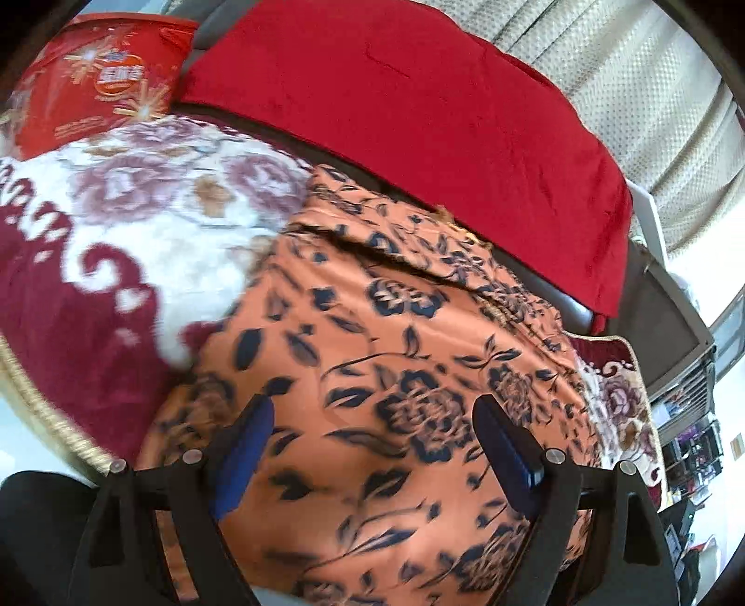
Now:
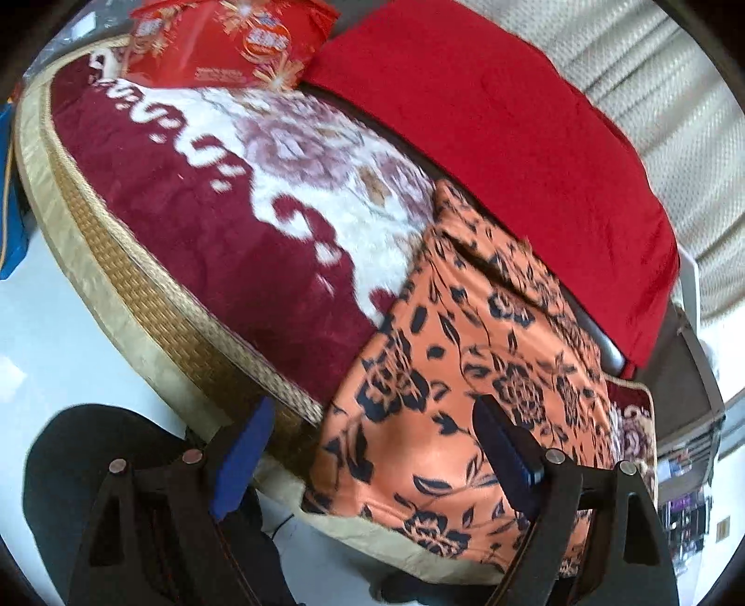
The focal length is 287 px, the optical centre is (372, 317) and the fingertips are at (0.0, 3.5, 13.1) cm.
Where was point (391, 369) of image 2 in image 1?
[201, 428]
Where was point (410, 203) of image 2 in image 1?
[268, 201]
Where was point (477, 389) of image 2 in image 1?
[346, 425]
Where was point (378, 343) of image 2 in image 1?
[176, 399]
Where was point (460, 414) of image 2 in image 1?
[316, 467]
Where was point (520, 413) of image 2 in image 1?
[423, 442]
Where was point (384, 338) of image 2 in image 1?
[185, 391]
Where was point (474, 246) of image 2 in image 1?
[344, 230]
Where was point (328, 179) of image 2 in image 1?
[148, 207]
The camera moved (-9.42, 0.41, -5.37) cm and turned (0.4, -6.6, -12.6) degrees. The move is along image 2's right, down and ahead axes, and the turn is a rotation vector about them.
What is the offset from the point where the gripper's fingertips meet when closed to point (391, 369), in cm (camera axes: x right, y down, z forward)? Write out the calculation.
In image 1: (201, 428)
Lens distortion: too large to triangulate
Depth by eye ≈ 18.2 cm
Right of the camera = (x − centre x) × depth ÷ focal length = (391 − 372) × 18.2 ÷ 287 = 1.2 cm
Down from the camera = (y − centre y) × depth ÷ focal length = (369 − 317) × 18.2 ÷ 287 = 3.3 cm
Offset = (right, down, depth) − fingertips = (1.2, 3.3, 18.2) − (0.0, 3.5, 13.1) = (1.2, -0.2, 5.1) cm
Between the fingers? no
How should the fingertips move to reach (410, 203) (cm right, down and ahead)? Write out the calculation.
In image 1: (268, 201)
Lens distortion: too large to triangulate
Depth by eye ≈ 32.7 cm
Right of the camera ≈ 4.6 cm
Down from the camera ≈ -13.9 cm
Offset = (right, down, depth) − fingertips = (4.6, -13.9, 32.7) − (0.0, 3.5, 13.1) = (4.6, -17.4, 19.6) cm
Between the fingers? no
